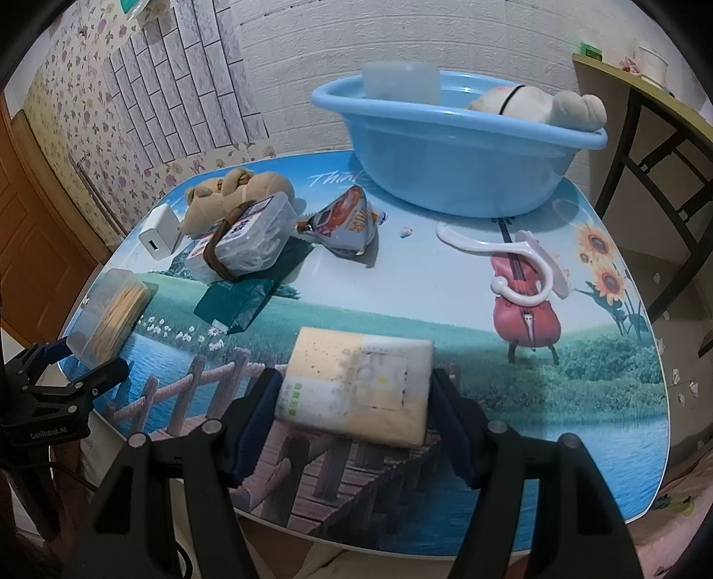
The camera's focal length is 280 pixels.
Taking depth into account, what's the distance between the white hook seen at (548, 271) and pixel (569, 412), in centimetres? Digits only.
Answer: 8.5
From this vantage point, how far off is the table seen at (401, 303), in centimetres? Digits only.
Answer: 15.3
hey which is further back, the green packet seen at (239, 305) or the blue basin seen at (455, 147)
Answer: green packet
